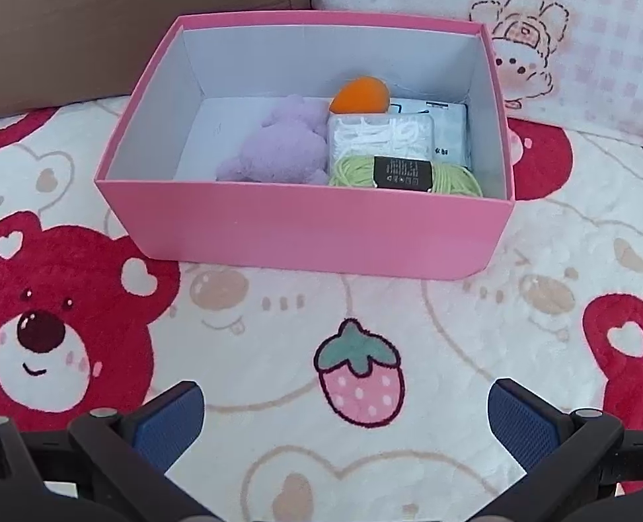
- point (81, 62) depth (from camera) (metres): 0.465
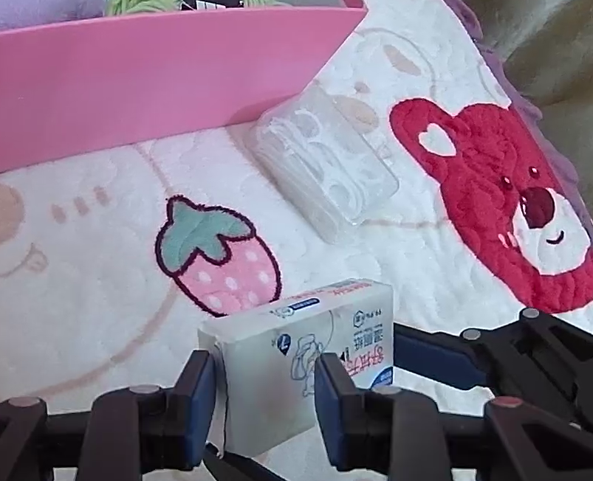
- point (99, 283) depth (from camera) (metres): 0.270
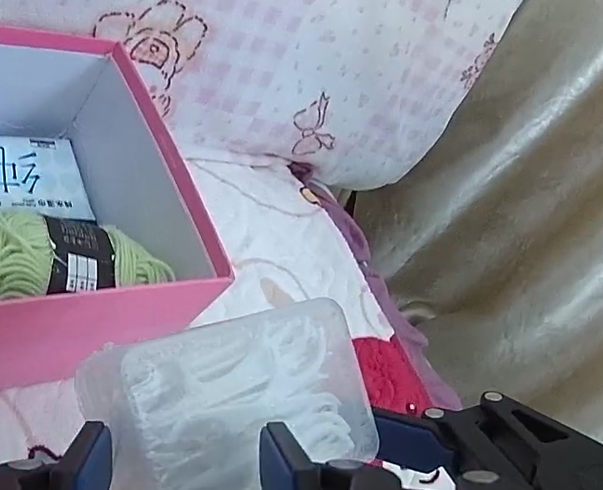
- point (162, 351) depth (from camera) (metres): 0.157
